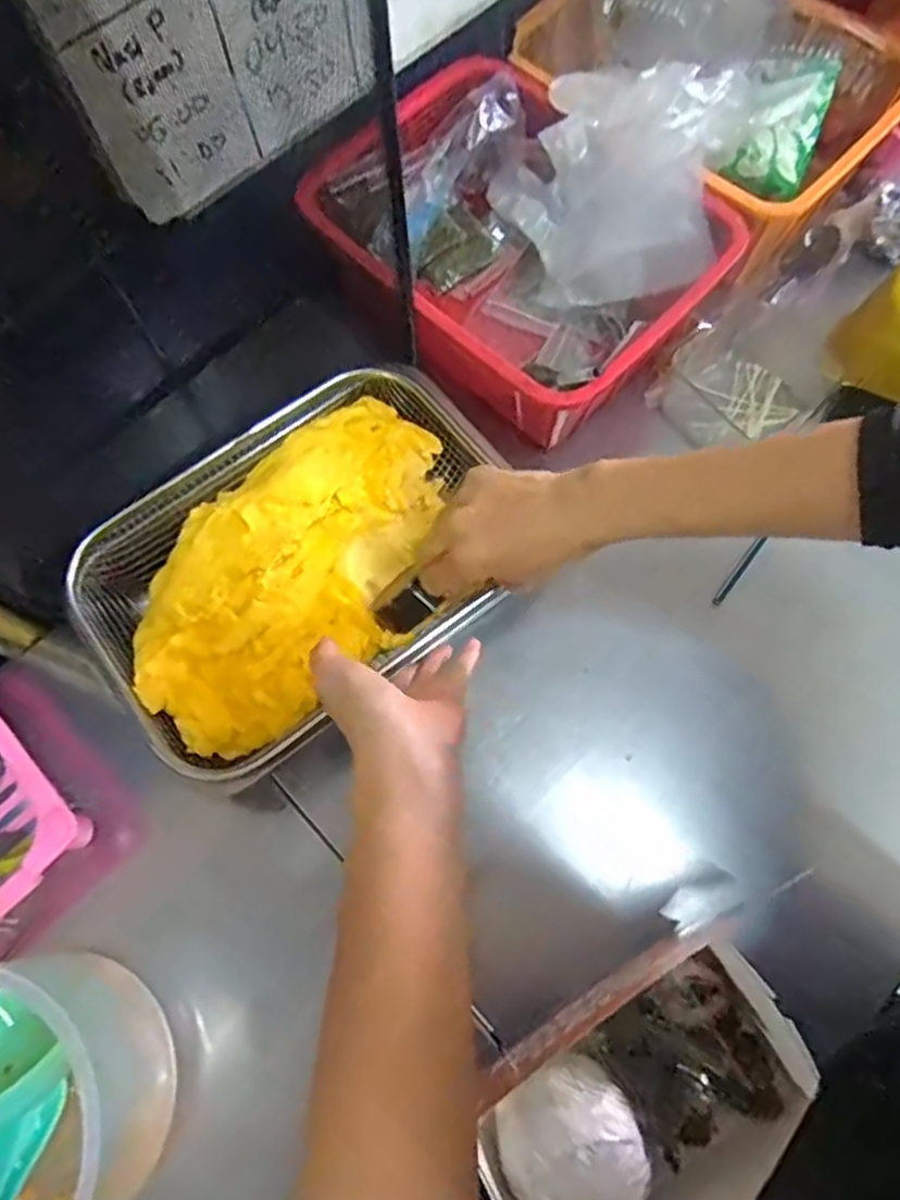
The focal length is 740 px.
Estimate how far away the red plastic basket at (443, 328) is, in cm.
58.9
